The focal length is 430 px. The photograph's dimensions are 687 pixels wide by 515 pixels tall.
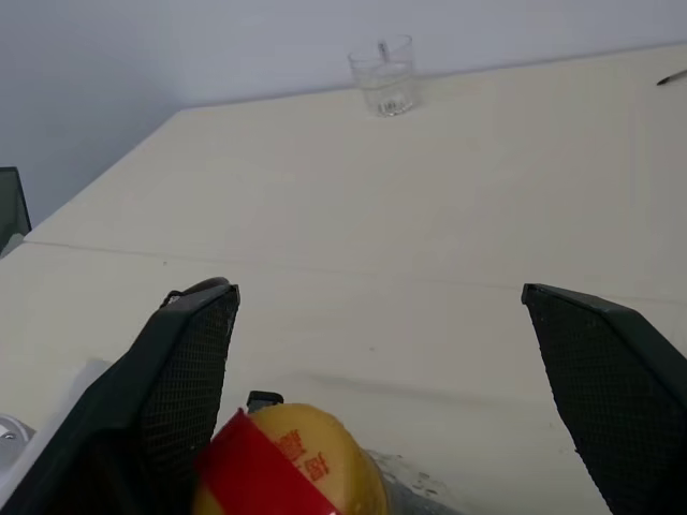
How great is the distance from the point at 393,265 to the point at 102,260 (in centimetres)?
36.3

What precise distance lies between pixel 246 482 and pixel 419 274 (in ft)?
0.922

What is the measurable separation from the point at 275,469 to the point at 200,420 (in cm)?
1.6

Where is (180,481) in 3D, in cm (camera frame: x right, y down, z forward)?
(-2.5, 3.5, 6.6)

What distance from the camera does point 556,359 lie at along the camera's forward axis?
0.089m

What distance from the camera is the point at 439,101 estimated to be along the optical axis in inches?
21.60

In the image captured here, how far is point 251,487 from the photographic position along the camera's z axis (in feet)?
0.236

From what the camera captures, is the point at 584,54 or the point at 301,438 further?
the point at 584,54

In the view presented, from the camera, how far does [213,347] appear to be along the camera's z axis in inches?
3.19

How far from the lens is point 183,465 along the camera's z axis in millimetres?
66

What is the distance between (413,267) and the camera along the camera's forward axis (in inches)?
13.67

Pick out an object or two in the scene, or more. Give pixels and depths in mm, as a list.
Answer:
- yellow cap (294, 457): 75 mm

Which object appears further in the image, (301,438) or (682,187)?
(682,187)

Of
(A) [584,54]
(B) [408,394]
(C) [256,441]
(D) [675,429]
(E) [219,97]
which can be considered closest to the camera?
(D) [675,429]

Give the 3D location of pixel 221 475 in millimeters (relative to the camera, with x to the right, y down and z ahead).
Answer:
(-20, 39, 74)

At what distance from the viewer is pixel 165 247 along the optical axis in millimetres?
484

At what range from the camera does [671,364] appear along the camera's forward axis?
0.063m
